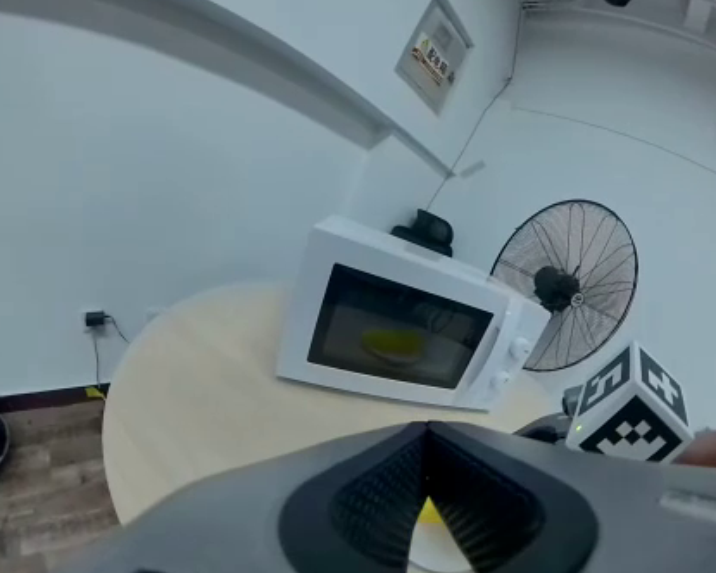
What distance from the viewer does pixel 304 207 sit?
4.113 feet

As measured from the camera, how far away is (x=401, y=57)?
99.9 centimetres

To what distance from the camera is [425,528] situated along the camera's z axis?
0.222m

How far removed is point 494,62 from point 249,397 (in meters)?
2.228

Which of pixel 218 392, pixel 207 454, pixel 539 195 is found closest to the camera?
pixel 207 454

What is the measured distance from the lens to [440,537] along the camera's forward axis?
212mm

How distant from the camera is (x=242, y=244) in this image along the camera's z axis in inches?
44.62

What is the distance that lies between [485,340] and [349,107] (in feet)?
3.977

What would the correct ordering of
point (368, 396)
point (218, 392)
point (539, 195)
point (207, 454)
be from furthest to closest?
point (539, 195) → point (368, 396) → point (218, 392) → point (207, 454)

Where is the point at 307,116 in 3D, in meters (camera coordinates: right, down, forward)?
(-0.241, -0.730, 1.047)

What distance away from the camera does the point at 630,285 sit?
0.673 metres

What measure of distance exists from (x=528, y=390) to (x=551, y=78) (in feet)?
6.731

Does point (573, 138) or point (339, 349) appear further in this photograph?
point (573, 138)

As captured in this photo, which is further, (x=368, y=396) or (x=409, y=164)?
(x=409, y=164)

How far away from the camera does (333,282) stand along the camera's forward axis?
366 mm

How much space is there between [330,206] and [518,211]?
44.83 inches

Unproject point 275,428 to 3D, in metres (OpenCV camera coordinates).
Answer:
(-0.119, 0.190, 0.331)

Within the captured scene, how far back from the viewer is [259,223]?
45.10 inches

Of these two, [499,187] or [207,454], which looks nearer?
[207,454]

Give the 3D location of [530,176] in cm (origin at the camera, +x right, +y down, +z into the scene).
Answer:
(105.5, -72.1, 134.9)

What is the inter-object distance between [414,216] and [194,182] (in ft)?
4.061

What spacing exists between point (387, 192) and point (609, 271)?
1191mm

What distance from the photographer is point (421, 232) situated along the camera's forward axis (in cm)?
157.0
